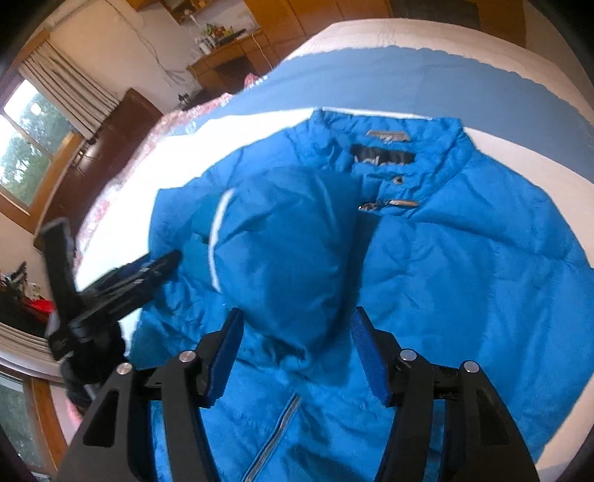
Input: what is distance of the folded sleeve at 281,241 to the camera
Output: 14.4 centimeters
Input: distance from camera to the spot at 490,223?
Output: 13.5 centimeters
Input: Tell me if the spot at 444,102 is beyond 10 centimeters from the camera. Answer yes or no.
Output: yes
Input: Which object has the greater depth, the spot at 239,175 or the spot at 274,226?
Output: the spot at 239,175
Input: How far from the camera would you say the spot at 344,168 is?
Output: 20.3 centimeters
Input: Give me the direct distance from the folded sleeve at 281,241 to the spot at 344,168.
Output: 10.8 centimeters
